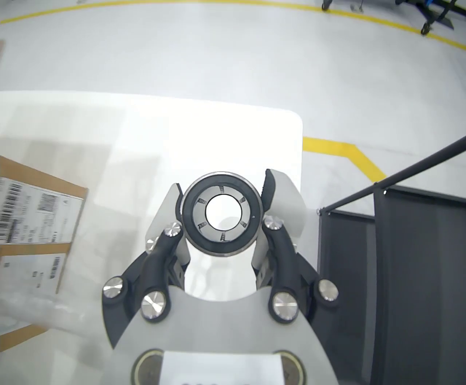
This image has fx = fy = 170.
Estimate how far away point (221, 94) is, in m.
1.179
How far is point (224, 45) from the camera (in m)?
1.346
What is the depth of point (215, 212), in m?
0.285
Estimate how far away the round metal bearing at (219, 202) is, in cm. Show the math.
Physical size ≈ 5.2 cm
Endpoints: (213, 173), (231, 255)
Size in pixels = √((231 − 213)² + (255 − 173)²) = 84 px
Distance = focal length × physical size ÷ size in pixels = 170 × 5.2 ÷ 84 = 10.5 cm
